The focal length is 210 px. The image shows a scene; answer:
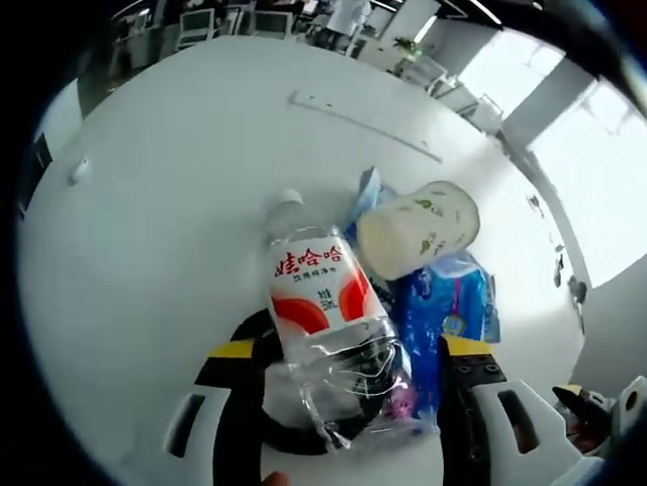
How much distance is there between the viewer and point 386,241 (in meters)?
0.133

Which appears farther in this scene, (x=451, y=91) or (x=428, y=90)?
(x=428, y=90)

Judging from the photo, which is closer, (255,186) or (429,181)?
(255,186)

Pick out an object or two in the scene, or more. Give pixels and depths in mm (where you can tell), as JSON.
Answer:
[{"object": "tipped white paper cup", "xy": [419, 229], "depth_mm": 135}, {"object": "black ring", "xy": [292, 429]}, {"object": "long thin white strip", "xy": [364, 128], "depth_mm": 301}, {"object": "blue plastic packet", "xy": [444, 313], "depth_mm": 158}, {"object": "clear water bottle", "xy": [321, 309]}]

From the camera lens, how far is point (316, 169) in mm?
218

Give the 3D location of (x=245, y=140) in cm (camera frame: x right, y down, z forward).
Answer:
(-11.0, -12.2, 20.0)

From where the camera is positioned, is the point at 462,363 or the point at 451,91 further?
the point at 451,91

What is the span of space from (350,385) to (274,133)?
0.259m

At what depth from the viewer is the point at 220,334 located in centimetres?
11.9

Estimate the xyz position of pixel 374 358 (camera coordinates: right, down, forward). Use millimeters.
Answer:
(14, 48, 85)

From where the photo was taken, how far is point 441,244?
0.469 feet

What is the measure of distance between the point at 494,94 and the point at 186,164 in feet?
12.723

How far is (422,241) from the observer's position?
0.134 meters

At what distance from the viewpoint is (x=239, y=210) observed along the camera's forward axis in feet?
0.536

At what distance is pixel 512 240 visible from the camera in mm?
364

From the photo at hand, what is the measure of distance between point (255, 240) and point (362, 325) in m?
0.112

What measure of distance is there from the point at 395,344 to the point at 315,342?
0.037 metres

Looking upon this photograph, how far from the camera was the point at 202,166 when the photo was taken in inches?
6.53
